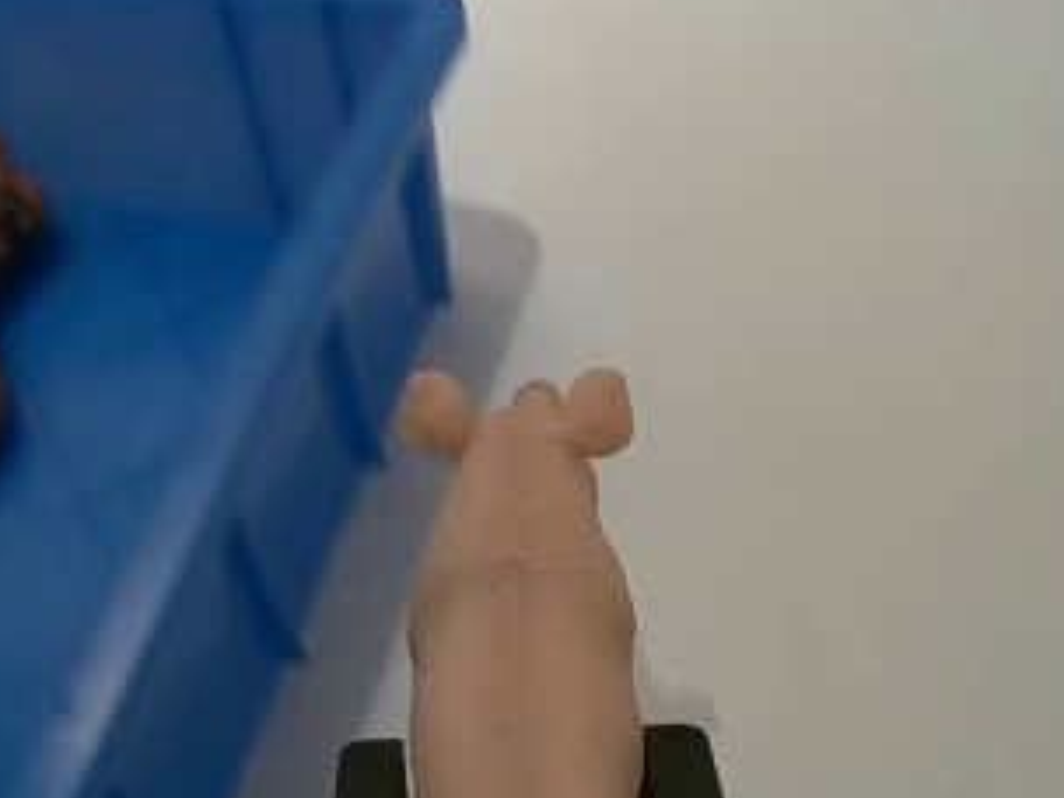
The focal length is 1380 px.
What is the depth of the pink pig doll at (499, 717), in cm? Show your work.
True size ≈ 2.7 cm
Edges: (411, 720), (642, 714)
Size in pixels = √((642 - 411)² + (720 - 714)²) = 231 px
Depth = focal length × true size / size in pixels = 1380 × 2.7 / 231 = 16.1 cm
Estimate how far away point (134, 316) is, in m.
0.316
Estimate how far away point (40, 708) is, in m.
0.257
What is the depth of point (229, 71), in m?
0.294
